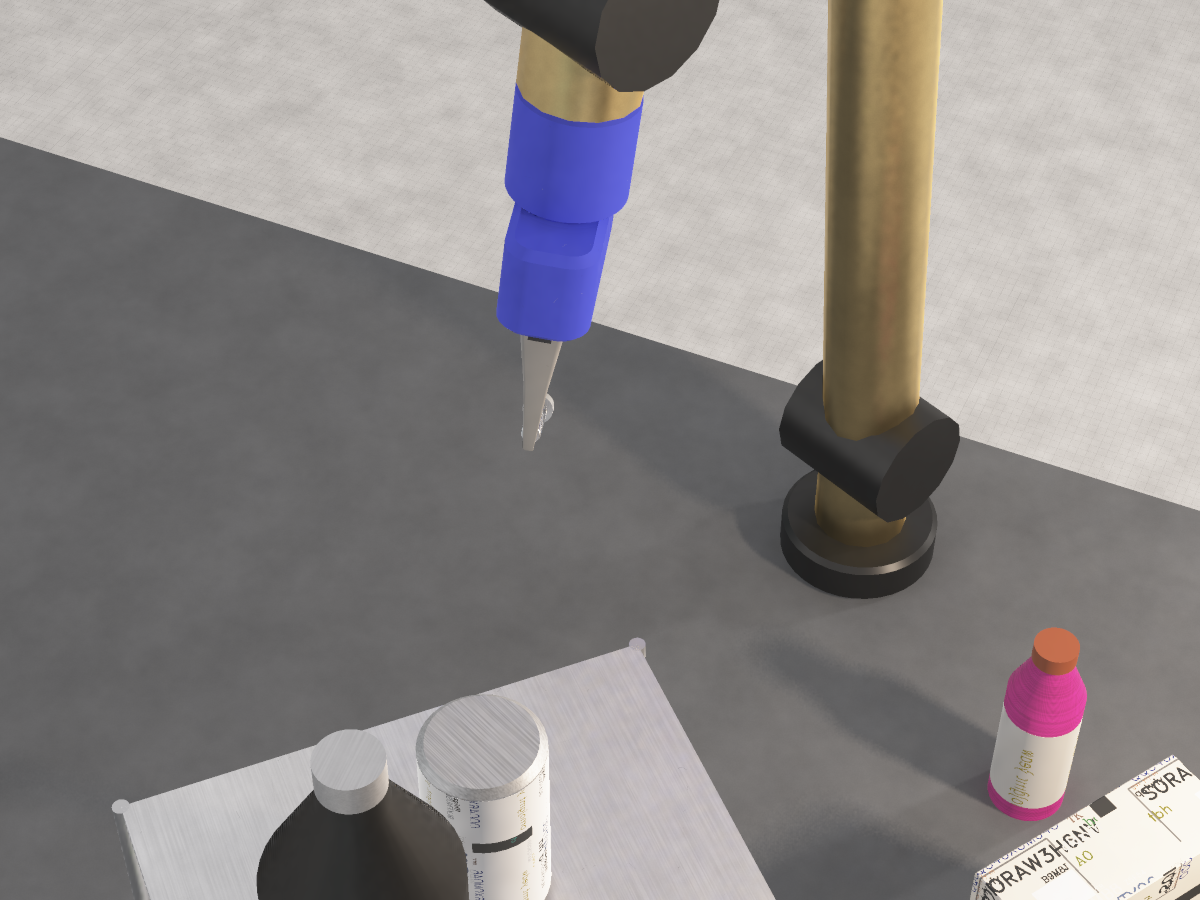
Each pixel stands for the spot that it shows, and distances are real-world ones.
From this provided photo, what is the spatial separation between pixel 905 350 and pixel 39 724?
674 millimetres

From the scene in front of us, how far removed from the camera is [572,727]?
134.3 cm

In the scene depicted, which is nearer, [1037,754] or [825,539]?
[1037,754]

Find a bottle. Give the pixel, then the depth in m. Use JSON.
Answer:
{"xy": [1038, 729], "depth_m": 1.588}

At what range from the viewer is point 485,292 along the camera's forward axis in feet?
6.706

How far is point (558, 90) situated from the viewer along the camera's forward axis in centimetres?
124.8

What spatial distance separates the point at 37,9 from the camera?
374.1cm

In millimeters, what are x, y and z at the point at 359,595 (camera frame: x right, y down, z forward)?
(-182, 110, 1804)

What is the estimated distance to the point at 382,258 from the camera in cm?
207.5

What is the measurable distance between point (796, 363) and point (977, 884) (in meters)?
1.815

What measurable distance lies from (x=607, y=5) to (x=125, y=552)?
0.809m

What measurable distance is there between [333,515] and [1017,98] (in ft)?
6.572

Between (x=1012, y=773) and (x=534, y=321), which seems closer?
(x=534, y=321)

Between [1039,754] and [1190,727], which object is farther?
[1190,727]

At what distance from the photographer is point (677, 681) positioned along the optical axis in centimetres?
174.7

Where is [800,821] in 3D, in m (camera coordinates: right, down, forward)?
(0.140, 0.259, 1.660)

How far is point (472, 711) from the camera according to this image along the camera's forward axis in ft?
3.924

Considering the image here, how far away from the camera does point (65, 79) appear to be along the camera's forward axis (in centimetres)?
361.5
